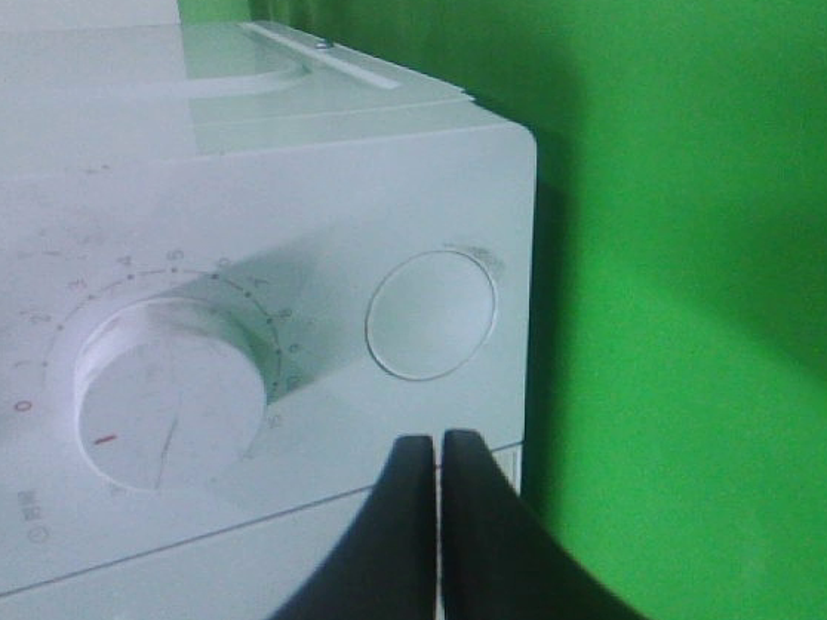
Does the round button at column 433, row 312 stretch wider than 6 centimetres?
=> No.
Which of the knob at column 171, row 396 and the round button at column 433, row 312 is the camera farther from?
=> The round button.
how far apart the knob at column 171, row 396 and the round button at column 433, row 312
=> 0.065 metres.
